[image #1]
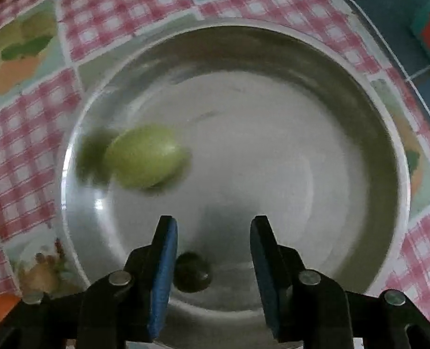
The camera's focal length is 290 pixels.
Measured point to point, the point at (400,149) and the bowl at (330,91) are 6.5 cm apart.
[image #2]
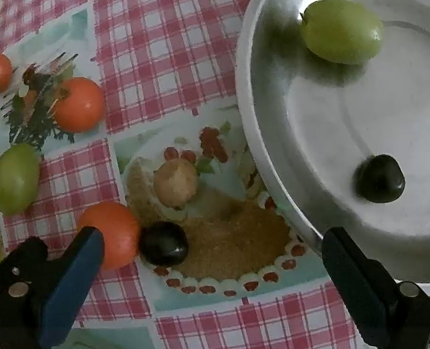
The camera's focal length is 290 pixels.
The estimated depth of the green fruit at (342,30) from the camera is 12.8 cm.
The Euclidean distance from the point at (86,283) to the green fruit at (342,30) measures 16.7 cm.
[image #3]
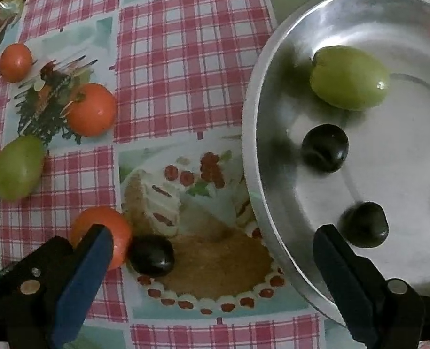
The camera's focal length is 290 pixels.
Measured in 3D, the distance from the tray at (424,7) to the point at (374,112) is 9.8 cm.
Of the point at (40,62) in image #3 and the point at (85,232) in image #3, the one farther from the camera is the point at (40,62) in image #3.
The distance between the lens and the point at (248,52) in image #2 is 13.6 cm.
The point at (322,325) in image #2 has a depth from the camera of 15.0 cm.
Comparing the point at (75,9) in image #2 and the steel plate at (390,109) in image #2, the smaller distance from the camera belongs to the steel plate at (390,109) in image #2.
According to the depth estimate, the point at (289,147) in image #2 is 14.9 cm from the camera.
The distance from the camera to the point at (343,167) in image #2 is 15.4 cm.
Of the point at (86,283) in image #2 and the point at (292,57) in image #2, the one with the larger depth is the point at (292,57) in image #2.
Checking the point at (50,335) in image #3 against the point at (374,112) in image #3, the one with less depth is the point at (50,335) in image #3.
